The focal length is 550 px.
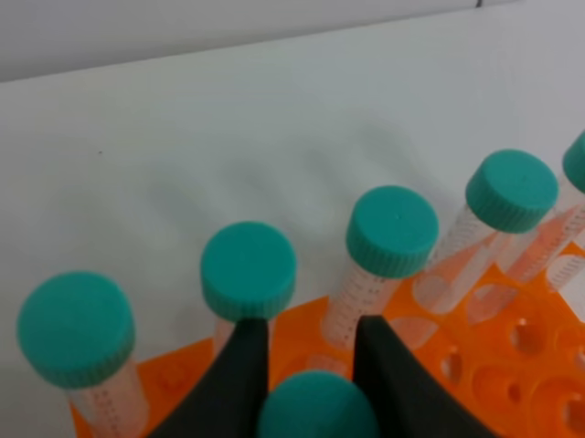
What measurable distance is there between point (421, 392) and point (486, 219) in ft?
0.26

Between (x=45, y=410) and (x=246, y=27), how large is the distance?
24.1 centimetres

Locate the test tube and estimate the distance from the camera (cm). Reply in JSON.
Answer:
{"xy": [315, 409], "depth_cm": 9.9}

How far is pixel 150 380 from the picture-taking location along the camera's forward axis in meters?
0.17

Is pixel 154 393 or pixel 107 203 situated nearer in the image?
pixel 154 393

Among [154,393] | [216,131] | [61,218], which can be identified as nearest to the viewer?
[154,393]

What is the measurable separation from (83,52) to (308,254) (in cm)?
17.4

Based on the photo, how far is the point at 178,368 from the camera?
0.17 m

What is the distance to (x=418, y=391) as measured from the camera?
0.09 metres

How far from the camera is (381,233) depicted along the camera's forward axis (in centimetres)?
12.8

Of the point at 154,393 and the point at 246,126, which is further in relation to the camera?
the point at 246,126

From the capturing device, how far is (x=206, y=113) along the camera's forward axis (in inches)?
12.36

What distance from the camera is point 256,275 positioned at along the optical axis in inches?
4.66

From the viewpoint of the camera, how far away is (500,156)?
0.15 m

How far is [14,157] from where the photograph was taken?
27.6 centimetres

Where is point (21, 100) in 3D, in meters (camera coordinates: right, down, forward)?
(-0.144, -0.062, 0.299)

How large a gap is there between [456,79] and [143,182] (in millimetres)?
207

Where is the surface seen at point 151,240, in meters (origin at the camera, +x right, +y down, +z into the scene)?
(-0.066, 0.011, 0.259)
